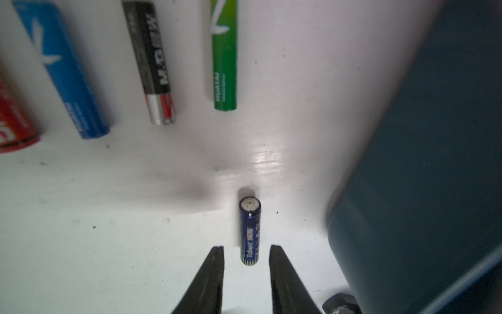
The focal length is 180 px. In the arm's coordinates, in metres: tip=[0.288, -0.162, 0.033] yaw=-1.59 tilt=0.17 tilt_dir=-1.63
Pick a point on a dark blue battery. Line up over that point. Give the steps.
Dark blue battery: pixel (250, 231)
Where the gripper would land: (245, 232)
Offset right in the image ≈ 0.002 m
Offset up in the image ≈ 0.000 m
Image right, in the arm's axes = (cos(yaw), sin(yaw)) = (cos(-1.59), sin(-1.59)) = (-0.019, -1.000)
Image up, in the arm's axes = (-sin(yaw), cos(yaw)) = (1.000, -0.019)
Move = offset right · image right + offset up · image up = 0.002 · (-0.019, -1.000) + 0.000 · (1.000, -0.019) = (0.000, -0.002) m
Target = tip + move = (0.288, -0.162) + (0.000, -0.002) = (0.288, -0.164) m
Length of the move = √(0.000² + (-0.002)²) = 0.002 m
Lined up already (within 0.02 m)? 0.002 < 0.02, so yes
